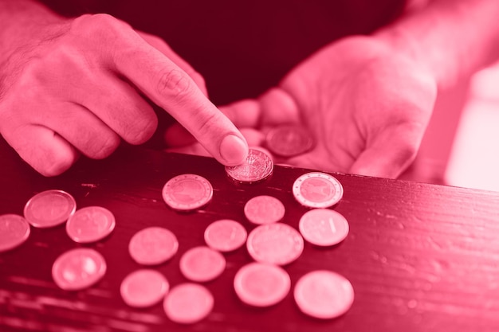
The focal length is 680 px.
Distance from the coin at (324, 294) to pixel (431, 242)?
2.2 inches.
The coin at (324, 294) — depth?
10.8 inches.
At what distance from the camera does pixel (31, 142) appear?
12.9 inches.
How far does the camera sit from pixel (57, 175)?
12.9 inches.
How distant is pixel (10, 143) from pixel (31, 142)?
0.6 inches.
